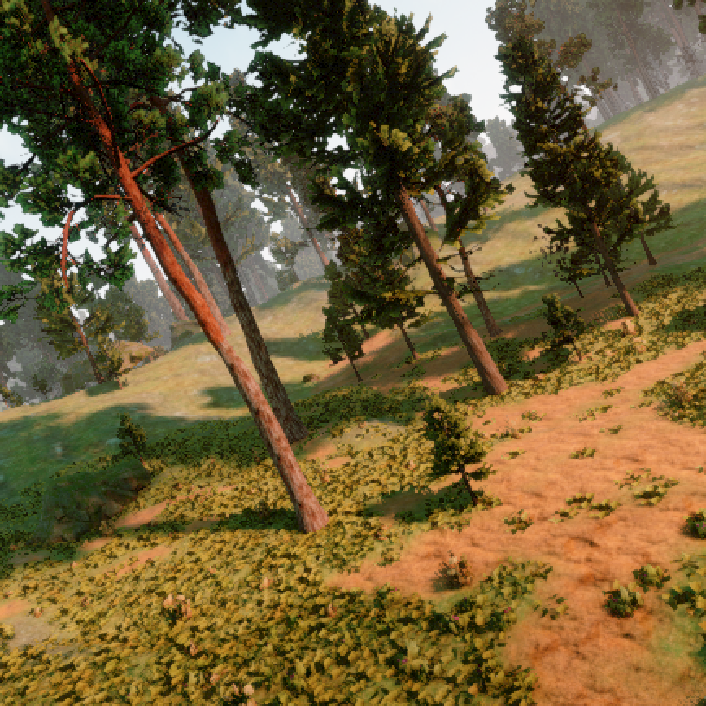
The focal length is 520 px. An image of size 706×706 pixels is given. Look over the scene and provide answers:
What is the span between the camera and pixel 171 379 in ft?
171

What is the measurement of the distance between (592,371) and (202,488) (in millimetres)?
19651

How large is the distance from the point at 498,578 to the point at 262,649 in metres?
5.79

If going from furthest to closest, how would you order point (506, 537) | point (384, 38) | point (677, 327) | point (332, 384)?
point (332, 384) → point (677, 327) → point (384, 38) → point (506, 537)

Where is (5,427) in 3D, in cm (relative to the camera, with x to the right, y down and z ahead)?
(-3119, 658, 4429)

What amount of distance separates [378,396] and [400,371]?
14.5 ft

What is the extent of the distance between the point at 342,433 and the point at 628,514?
15.0 meters

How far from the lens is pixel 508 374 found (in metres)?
28.8

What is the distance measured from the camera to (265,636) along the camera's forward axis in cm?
1303

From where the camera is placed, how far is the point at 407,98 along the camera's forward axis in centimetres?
2322

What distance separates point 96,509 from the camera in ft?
82.9

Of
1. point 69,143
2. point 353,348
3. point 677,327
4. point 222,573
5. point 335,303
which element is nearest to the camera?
point 222,573

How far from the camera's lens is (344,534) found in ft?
57.1

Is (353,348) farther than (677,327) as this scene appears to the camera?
Yes

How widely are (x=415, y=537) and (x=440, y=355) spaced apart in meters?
22.0

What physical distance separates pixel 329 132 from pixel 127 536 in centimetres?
2064

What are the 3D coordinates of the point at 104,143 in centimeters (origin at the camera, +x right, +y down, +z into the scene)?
(-892, -750, 1755)

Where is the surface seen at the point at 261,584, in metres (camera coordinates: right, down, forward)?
(-2.79, 6.81, 15.54)

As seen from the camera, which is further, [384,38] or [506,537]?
[384,38]

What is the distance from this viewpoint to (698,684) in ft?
29.5

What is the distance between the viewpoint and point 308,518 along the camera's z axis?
1823 cm

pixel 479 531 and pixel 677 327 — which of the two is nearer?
pixel 479 531

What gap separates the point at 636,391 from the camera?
21617 millimetres
